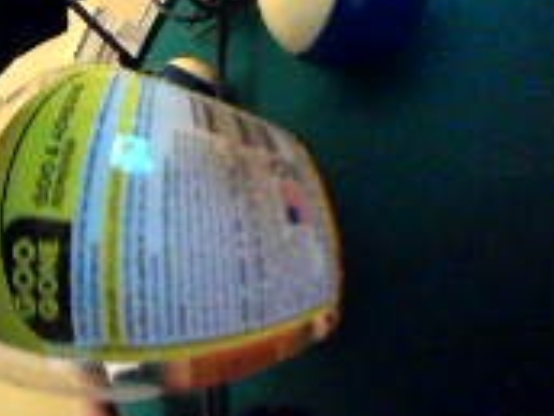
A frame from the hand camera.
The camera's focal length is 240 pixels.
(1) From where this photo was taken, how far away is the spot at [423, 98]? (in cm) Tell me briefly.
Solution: The distance between the lens and the spot at [423, 98] is 7 cm.
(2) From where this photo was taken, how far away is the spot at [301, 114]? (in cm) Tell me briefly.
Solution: The distance between the lens and the spot at [301, 114] is 11 cm.
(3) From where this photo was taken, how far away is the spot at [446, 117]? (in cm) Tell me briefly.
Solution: The distance between the lens and the spot at [446, 117] is 7 cm.
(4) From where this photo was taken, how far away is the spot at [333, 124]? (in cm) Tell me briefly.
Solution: The distance between the lens and the spot at [333, 124] is 10 cm.
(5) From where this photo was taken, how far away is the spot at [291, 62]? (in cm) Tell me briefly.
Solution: The distance between the lens and the spot at [291, 62] is 12 cm.
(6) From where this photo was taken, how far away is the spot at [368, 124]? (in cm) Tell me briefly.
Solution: The distance between the lens and the spot at [368, 124] is 9 cm.
